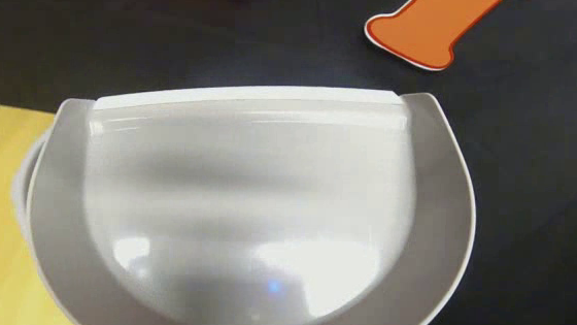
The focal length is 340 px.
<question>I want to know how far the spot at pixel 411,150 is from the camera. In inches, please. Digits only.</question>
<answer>6.9</answer>
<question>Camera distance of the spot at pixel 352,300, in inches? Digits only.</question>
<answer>5.5</answer>
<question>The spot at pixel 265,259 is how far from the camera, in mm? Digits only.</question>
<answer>147</answer>
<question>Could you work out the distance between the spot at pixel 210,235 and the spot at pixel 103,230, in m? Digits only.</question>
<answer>0.054</answer>
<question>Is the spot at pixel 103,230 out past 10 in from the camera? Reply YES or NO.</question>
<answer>NO</answer>
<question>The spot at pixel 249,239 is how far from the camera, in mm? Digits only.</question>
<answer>150</answer>
